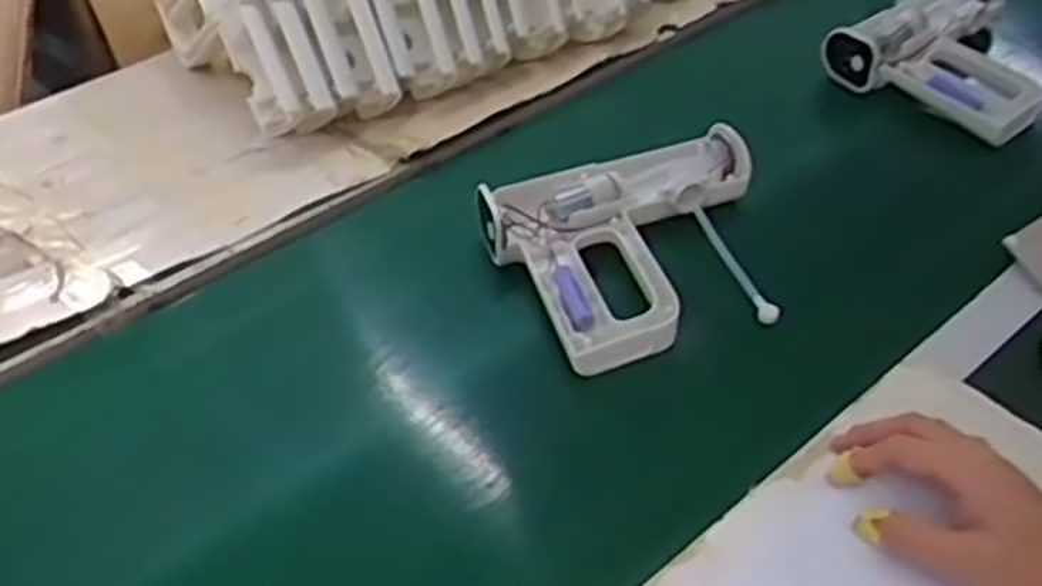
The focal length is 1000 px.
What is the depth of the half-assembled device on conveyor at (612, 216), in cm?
72.6
